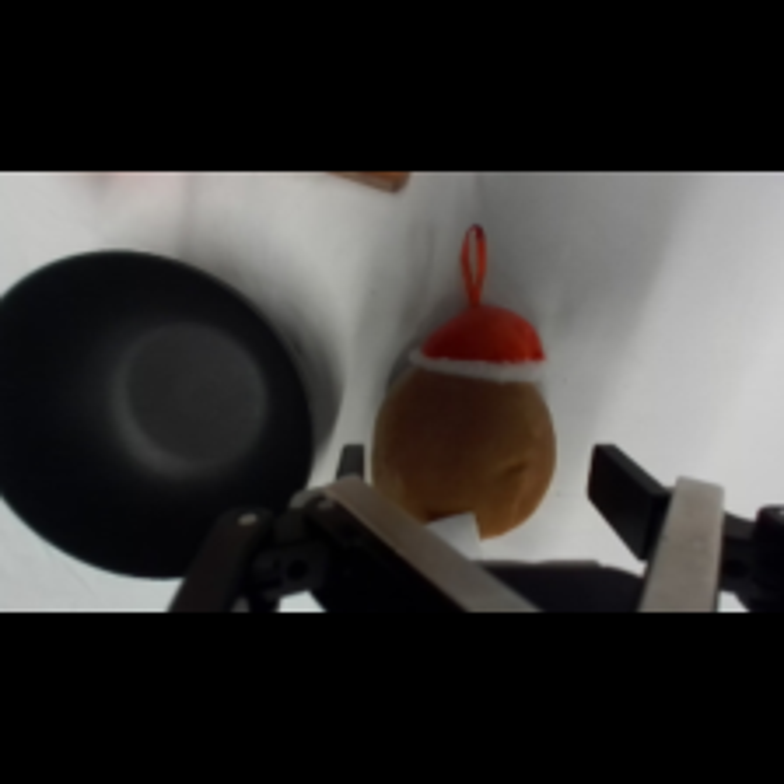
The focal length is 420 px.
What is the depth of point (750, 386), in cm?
26.7
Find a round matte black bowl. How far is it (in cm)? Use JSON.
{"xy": [145, 400], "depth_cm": 26.6}
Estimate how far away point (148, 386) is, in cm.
26.4
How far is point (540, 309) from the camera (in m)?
0.26
